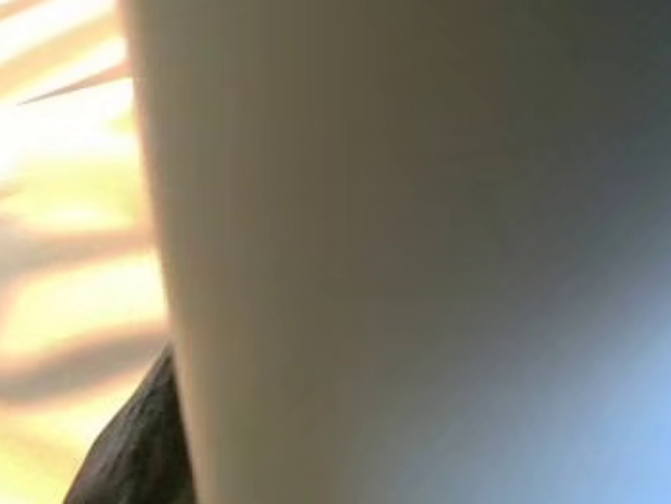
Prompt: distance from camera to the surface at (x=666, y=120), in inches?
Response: 3 inches.

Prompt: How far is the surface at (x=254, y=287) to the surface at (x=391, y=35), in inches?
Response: 1 inch.

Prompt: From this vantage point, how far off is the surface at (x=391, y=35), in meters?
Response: 0.08 meters.

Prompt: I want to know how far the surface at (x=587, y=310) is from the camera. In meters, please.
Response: 0.08 meters.

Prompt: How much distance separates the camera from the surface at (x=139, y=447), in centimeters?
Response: 8 centimeters.

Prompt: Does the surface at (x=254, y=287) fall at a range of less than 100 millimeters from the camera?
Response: Yep.

